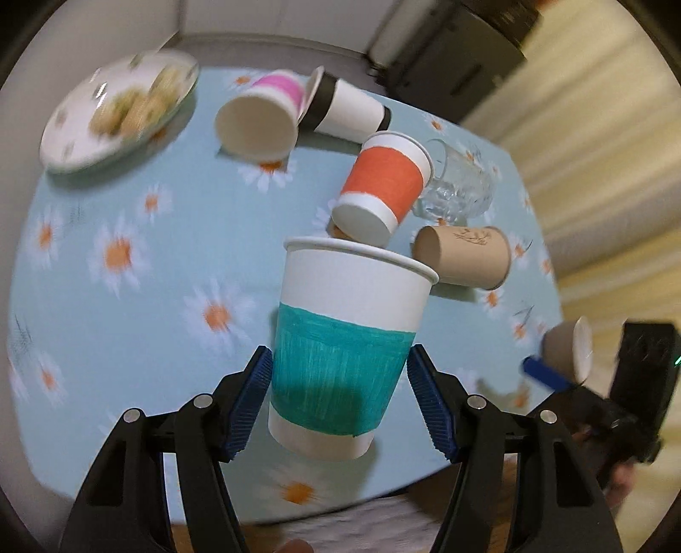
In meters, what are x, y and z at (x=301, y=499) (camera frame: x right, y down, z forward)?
(-0.033, 0.178, 0.162)

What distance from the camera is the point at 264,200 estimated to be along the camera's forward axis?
0.719 feet

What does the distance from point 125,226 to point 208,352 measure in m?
0.13

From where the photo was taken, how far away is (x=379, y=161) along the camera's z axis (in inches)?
8.12

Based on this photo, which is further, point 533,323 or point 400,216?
point 533,323

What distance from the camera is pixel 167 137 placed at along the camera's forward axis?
19.4cm

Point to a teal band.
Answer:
(345, 353)

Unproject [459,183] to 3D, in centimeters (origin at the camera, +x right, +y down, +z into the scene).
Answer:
(12.6, -10.9, 24.9)

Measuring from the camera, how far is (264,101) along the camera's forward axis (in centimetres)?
16.4

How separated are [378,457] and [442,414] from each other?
6.42 inches

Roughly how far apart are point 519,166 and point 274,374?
1.17 m

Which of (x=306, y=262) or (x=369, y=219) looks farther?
(x=369, y=219)

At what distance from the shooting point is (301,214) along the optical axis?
9.01 inches

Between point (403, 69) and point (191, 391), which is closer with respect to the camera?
point (191, 391)

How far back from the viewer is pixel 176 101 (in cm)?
17.6

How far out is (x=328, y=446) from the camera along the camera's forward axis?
3.91 inches

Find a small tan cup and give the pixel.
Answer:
[568, 353]

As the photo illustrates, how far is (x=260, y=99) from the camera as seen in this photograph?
162mm

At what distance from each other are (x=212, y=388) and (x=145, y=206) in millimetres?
164
